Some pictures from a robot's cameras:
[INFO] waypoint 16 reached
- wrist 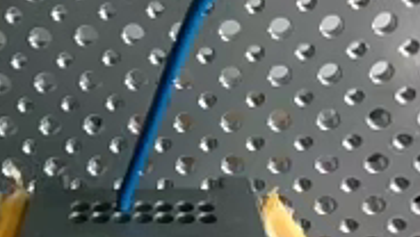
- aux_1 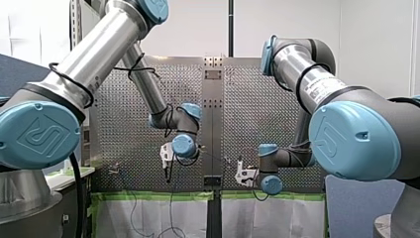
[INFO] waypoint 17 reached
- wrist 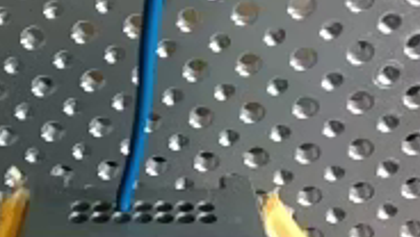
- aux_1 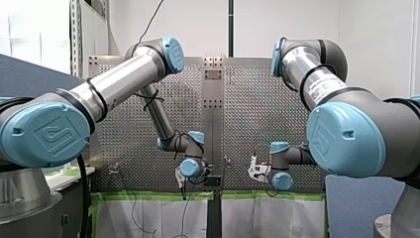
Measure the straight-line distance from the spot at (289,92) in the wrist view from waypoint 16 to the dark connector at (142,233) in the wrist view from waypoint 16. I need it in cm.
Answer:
Estimated: 18.7 cm.
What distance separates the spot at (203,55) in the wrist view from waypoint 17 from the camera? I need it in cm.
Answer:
It's roughly 26.0 cm from the lens.
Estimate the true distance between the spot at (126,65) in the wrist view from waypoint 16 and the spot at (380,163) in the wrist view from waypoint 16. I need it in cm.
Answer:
I get 11.7 cm.
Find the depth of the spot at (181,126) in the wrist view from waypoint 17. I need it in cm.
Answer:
27.3 cm.
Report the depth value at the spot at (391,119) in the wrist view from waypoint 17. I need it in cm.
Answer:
I'd say 27.6 cm.
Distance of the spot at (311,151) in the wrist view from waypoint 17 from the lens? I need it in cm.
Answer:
About 28.2 cm from the camera.
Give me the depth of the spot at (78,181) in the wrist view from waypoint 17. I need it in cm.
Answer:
Roughly 28.3 cm.
